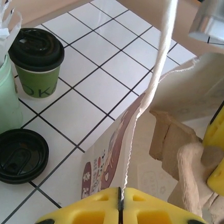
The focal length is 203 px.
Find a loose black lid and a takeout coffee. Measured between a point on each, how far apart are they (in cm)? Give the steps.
Loose black lid: at (17, 155), depth ≈ 32.9 cm
Takeout coffee: at (36, 61), depth ≈ 31.3 cm
Gap in the image plane ≈ 15.3 cm
Depth gap = 32.9 - 31.3 = 1.6 cm
Straight-line distance = √(gap in the image plane² + depth gap²) = √(15.3² + 1.6²) = 15.4 cm
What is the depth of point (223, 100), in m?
0.169
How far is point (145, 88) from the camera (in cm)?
51.2
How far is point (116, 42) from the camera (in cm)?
57.3
